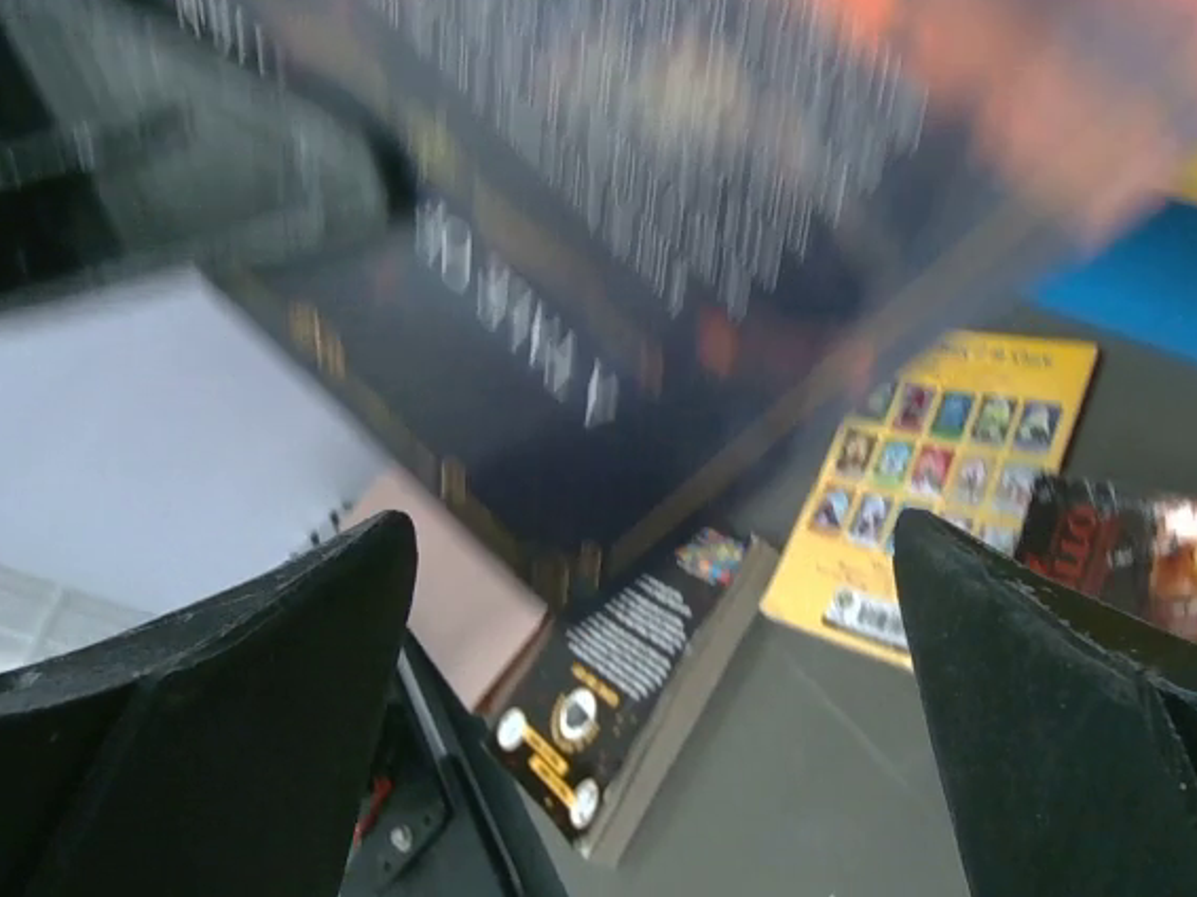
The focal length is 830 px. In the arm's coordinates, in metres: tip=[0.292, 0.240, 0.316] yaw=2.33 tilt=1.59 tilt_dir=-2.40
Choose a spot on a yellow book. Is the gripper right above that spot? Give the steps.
Yellow book: pixel (954, 438)
Going straight down, the gripper lands at: (1059, 865)
Error right in the image ≈ 0.011 m (as if seen from straight overhead; perspective puts the point's pixel left of the landing spot)
Error up in the image ≈ 0.213 m
Image right, in the arm's axes = (cos(yaw), sin(yaw)) = (cos(2.33), sin(2.33)) = (-0.688, 0.725)
Image up, in the arm's axes = (-sin(yaw), cos(yaw)) = (-0.725, -0.688)
Move = error right * image right + error up * image up = 0.011 * (-0.688, 0.725) + 0.213 * (-0.725, -0.688) = (-0.162, -0.139) m
Goal = tip + move = (0.292, 0.240) + (-0.162, -0.139) = (0.130, 0.101) m
Distance to move = sqrt((-0.162)^2 + (-0.139)^2) = 0.213 m
Lined up (within 0.02 m)? 0.213 >= 0.02, so no
